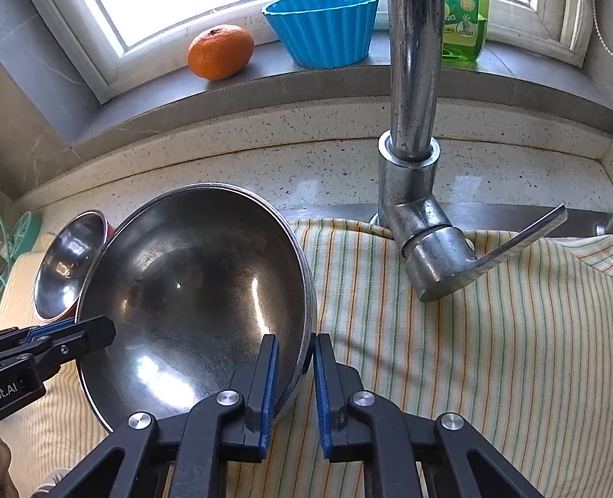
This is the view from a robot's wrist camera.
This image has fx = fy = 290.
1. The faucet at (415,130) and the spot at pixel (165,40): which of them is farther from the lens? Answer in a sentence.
Ranking the faucet at (415,130) and the spot at pixel (165,40) by depth, the farther comes out as the spot at pixel (165,40).
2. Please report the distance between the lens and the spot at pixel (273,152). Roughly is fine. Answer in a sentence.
The depth of the spot at pixel (273,152) is 0.32 m.
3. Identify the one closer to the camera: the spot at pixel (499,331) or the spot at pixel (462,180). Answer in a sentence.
The spot at pixel (499,331) and the spot at pixel (462,180) differ in depth, and the closer of them is the spot at pixel (499,331).
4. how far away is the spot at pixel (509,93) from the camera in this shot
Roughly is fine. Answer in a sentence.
The z-distance from the camera to the spot at pixel (509,93) is 0.22 m.
